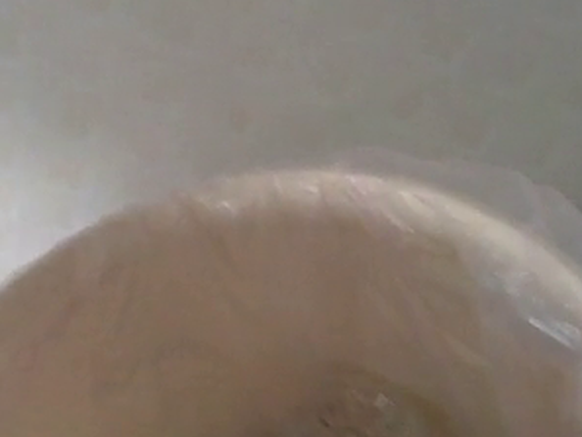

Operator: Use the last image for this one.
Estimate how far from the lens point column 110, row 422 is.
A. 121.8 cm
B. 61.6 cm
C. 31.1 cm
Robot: C. 31.1 cm
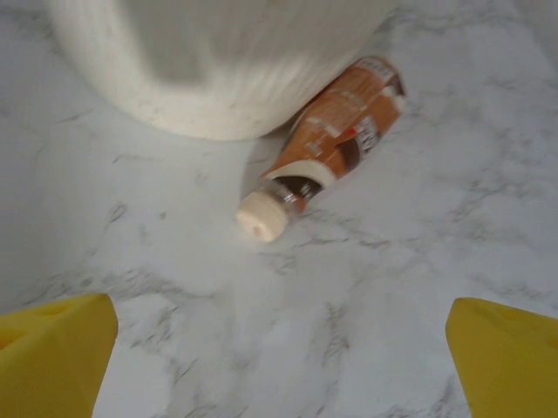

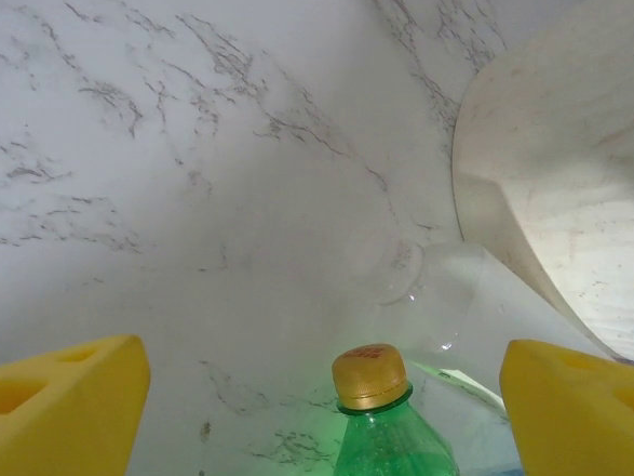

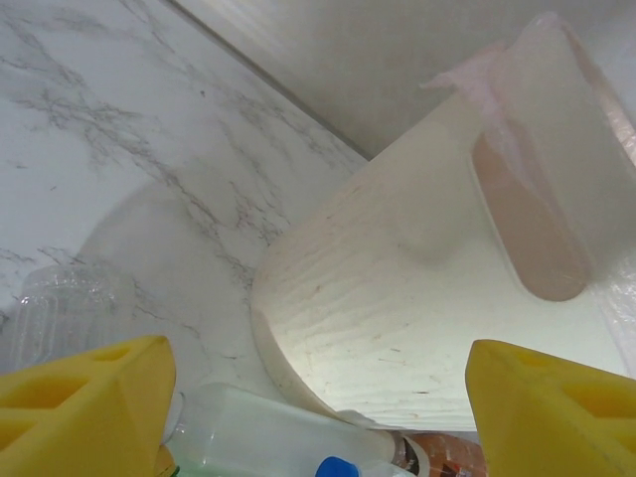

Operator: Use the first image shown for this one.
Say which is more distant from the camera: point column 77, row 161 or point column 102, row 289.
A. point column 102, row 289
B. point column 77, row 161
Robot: B. point column 77, row 161
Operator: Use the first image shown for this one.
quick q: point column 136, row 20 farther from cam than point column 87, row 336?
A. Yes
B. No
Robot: A. Yes
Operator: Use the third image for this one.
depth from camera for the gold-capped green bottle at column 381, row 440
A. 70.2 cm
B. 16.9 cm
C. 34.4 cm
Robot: B. 16.9 cm
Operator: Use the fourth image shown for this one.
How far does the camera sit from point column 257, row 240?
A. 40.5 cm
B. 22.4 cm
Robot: A. 40.5 cm
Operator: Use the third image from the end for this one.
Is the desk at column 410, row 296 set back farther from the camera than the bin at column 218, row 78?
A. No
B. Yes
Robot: B. Yes
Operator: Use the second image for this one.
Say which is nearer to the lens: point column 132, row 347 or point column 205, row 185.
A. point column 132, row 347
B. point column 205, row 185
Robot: A. point column 132, row 347
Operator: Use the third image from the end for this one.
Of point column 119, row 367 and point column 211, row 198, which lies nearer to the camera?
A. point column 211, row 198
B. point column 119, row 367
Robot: B. point column 119, row 367
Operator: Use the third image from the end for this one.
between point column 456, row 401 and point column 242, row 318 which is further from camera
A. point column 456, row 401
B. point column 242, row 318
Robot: A. point column 456, row 401
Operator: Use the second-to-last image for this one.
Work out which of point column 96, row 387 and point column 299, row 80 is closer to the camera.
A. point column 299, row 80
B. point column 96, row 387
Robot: B. point column 96, row 387
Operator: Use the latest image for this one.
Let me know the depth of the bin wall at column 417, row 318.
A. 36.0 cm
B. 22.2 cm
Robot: B. 22.2 cm
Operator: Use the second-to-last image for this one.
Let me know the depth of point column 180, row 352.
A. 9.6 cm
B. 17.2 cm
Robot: B. 17.2 cm
